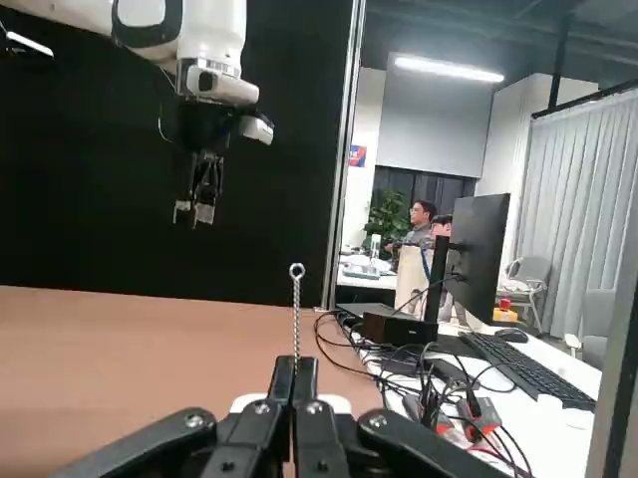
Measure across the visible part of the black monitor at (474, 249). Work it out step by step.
Real size: about 31.5 cm
Edges: (466, 310), (482, 196)
Size in the image = sqrt((482 - 466)^2 + (310 - 196)^2) = 115 px
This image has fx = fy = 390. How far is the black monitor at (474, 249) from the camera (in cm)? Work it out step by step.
Distance from the camera = focal length * real size / size in the image = 390 * 31.5 / 115 = 106.8 cm
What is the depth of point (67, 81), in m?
1.218
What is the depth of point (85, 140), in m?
1.244
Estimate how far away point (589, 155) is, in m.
3.879
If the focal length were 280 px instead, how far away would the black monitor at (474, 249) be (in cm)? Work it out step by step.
Distance from the camera = focal length * real size / size in the image = 280 * 31.5 / 115 = 76.7 cm
